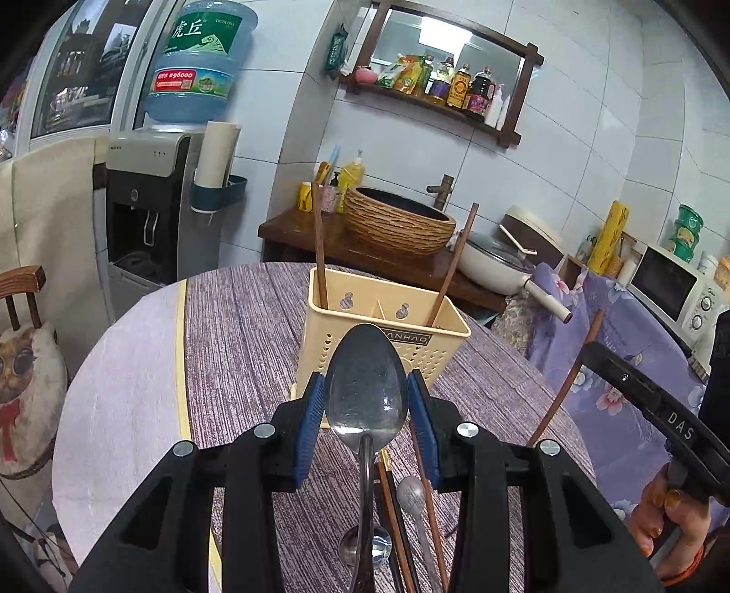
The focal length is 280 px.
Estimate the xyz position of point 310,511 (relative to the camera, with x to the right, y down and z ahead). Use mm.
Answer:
(-49, 183, 196)

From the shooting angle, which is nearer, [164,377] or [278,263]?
[164,377]

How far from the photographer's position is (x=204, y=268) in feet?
2.62

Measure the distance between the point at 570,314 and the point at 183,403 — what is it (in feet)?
2.83

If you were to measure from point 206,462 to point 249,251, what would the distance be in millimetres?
906

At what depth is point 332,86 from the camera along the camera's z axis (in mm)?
832

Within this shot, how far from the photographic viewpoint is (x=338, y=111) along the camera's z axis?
95.2cm

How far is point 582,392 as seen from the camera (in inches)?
30.43

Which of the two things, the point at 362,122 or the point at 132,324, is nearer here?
the point at 132,324

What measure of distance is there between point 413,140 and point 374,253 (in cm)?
58.4

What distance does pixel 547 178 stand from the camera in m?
0.97

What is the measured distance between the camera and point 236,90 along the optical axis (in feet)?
1.96

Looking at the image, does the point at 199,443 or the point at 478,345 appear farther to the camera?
the point at 478,345

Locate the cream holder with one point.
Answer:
(387,319)

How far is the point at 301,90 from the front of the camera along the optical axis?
2.057ft

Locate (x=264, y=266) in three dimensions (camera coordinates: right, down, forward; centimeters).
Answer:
(-20.5, -8.0, 53.5)

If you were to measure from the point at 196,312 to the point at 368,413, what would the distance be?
0.36 meters

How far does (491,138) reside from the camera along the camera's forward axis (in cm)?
93.7

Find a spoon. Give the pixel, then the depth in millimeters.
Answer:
(367, 387), 106 millimeters
